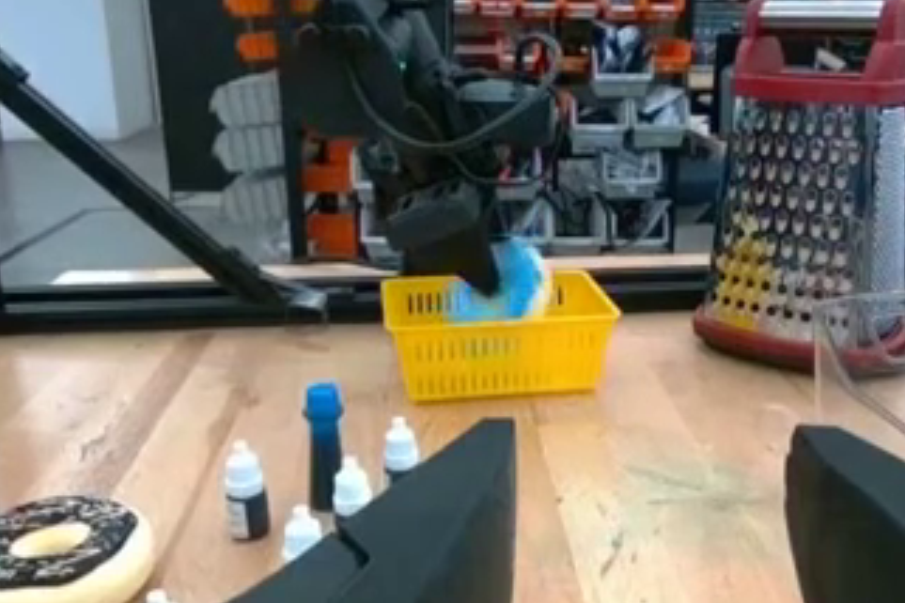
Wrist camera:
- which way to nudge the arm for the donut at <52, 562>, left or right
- left
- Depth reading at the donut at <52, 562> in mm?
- roughly 374 millimeters
